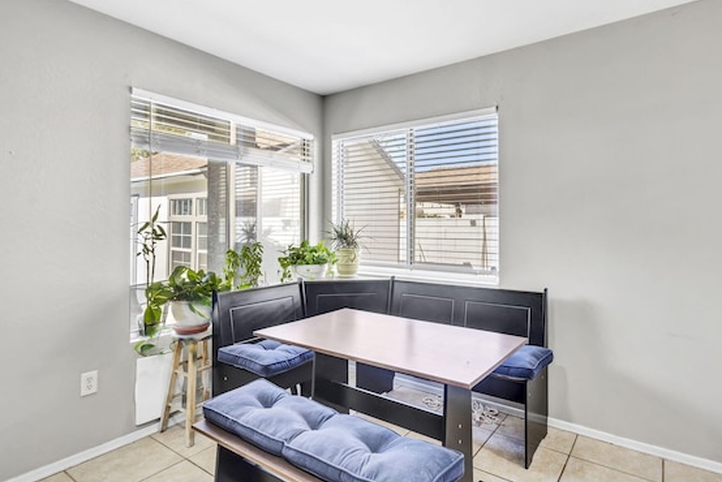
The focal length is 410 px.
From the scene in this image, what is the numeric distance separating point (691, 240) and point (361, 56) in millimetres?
2372

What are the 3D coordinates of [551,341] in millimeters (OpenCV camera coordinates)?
(1246, 658, 2610)

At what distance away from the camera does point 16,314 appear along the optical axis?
84.1 inches

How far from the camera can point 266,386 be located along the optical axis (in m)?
1.89

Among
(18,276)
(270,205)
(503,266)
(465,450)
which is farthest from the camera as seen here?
(270,205)

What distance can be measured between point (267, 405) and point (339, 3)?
2082mm

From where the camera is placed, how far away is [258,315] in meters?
2.78

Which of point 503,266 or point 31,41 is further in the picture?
point 503,266

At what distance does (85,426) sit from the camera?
7.74 feet

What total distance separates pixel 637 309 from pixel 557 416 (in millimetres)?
865

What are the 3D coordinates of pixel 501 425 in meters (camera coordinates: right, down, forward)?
(0.93, 1.22, 2.66)

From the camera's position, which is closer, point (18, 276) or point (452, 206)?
point (18, 276)

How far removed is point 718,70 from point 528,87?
3.25 feet

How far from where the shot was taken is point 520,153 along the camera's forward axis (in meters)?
2.74

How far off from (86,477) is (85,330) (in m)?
0.76

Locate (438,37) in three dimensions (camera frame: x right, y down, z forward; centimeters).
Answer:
(50, -131, 260)

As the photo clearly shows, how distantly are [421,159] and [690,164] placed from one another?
1.76 m

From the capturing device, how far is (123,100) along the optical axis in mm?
2494

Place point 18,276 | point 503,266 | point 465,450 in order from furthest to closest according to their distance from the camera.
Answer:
1. point 503,266
2. point 18,276
3. point 465,450

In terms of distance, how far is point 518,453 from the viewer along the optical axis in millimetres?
2312

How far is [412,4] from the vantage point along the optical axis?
2235 millimetres

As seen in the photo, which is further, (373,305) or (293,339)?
(373,305)

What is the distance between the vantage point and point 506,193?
9.20ft
